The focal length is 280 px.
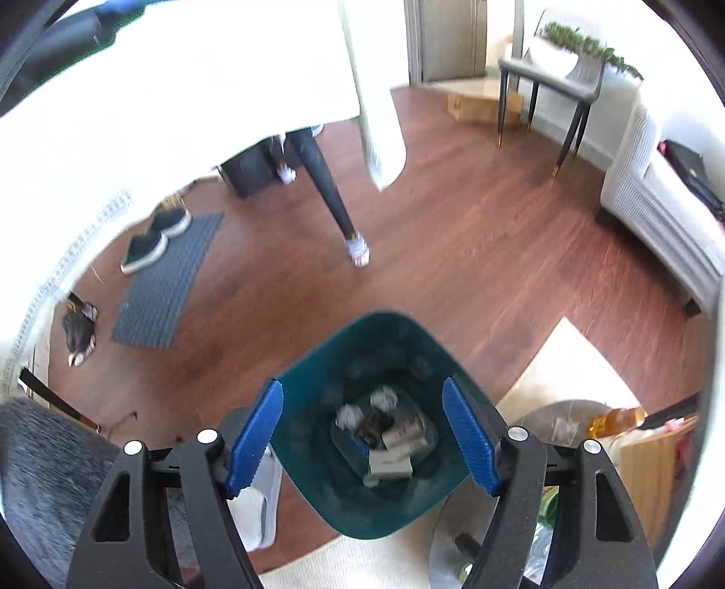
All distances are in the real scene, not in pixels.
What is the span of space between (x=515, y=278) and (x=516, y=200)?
0.354m

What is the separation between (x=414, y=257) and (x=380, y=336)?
0.406 m

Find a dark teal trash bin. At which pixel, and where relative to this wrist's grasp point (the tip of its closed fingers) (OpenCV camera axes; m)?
(317, 363), offset (-0.056, 0.036, 0.212)

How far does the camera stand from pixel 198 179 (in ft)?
3.760

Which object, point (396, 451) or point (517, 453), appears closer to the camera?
point (517, 453)

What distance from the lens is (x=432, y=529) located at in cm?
39.8

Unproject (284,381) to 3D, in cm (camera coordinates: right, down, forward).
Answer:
(-9.3, 9.0, 31.5)

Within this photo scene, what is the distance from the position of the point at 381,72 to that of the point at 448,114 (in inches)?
49.64

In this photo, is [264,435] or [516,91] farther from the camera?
[516,91]

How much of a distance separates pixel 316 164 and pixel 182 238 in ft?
2.505

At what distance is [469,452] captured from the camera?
79 mm

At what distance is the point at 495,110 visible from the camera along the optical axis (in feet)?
3.489

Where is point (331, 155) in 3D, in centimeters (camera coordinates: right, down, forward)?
(-13.1, -64.4, 106.4)

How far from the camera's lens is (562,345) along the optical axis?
0.549 metres

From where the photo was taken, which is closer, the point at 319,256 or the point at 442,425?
the point at 442,425

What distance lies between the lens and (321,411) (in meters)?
0.492

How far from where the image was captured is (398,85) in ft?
5.143

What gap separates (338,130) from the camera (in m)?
1.204
